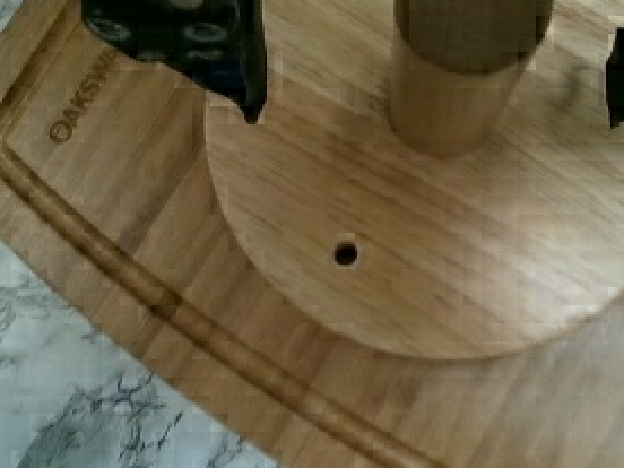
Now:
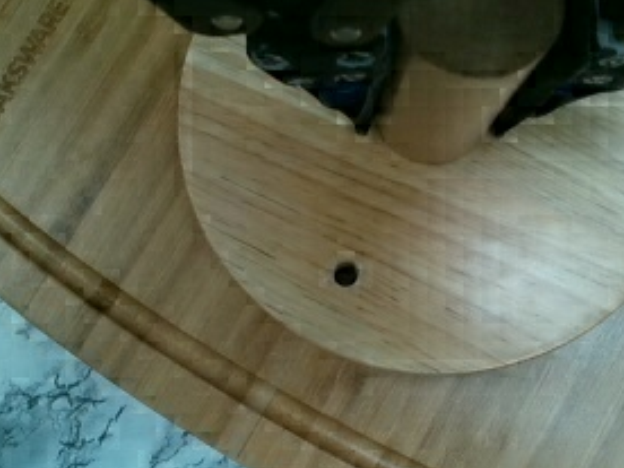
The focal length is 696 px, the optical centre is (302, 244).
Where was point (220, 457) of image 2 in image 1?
[274, 465]
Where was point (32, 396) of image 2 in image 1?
[96, 400]
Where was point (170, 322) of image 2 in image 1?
[228, 330]
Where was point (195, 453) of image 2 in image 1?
[249, 460]
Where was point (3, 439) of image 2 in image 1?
[67, 441]
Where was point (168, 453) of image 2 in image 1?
[224, 459]
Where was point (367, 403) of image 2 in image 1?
[419, 416]
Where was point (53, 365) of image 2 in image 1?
[116, 369]
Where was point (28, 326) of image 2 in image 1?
[94, 331]
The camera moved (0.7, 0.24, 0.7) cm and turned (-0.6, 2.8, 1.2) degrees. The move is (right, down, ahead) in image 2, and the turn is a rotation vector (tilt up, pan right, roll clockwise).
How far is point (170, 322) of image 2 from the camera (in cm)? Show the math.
In image 1: (228, 330)
Lens distortion: small
Corrected for the turn = (228, 330) rotated by (0.6, -2.8, -1.2) degrees = (195, 325)
Shift in x = 195 - 170 = 25 px
Pixels from centre = 195 - 302 = -107 px
Depth = (focal length * move right - pixels from centre * move ahead) / shift = (696 * 0.7 - (-107) * 0.7) / 25 = (487.2 - (-74.9)) / 25 = 562.1 / 25 = 22.5 cm
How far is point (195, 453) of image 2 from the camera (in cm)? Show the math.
In image 1: (249, 460)
Lens distortion: small
Corrected for the turn = (249, 460) rotated by (0.6, -2.8, -1.2) degrees = (219, 454)
Shift in x = 219 - 195 = 24 px
Pixels from centre = 219 - 302 = -83 px
Depth = (focal length * move right - pixels from centre * move ahead) / shift = (696 * 0.7 - (-83) * 0.7) / 24 = (487.2 - (-58.1)) / 24 = 545.3 / 24 = 22.7 cm
